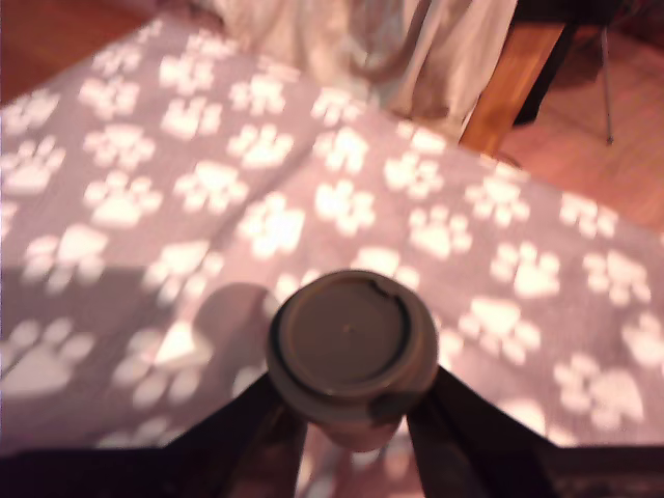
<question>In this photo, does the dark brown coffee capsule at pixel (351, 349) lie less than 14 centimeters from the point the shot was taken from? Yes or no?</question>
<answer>Yes</answer>
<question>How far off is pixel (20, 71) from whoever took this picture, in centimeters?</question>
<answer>Around 27.4 centimeters</answer>
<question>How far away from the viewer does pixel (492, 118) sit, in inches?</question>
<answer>Around 15.7 inches</answer>
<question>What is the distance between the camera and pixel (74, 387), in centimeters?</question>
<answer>Around 16.5 centimeters</answer>
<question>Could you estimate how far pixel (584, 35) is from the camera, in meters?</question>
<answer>Around 2.043 meters</answer>
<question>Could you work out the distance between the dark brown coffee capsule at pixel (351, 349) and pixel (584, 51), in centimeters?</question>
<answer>Around 233.1 centimeters</answer>
